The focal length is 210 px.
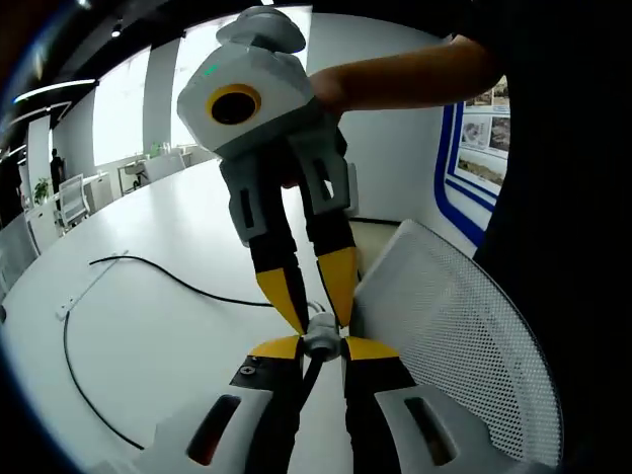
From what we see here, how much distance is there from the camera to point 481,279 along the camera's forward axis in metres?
0.173

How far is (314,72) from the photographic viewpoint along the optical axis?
1.901m

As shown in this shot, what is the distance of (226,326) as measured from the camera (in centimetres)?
28.4

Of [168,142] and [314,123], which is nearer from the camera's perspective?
[314,123]

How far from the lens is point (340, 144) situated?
132 mm

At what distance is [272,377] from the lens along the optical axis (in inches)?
2.78

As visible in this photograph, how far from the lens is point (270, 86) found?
8.5 cm

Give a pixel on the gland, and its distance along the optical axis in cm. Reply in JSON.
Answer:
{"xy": [321, 338], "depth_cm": 11.0}

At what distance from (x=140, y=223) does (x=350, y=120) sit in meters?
2.163

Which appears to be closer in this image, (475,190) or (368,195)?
(475,190)

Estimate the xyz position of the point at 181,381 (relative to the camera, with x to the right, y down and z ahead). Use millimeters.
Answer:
(-173, 182, 187)

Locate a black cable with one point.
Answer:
[312,377]

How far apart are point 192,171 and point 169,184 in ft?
1.294

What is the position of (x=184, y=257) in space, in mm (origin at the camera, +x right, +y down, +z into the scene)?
(-303, 46, 428)

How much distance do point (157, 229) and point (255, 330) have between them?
50.8 centimetres

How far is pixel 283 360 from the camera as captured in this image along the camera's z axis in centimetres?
8.4

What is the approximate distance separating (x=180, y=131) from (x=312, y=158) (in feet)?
10.278

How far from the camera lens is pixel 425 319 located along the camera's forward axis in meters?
0.222
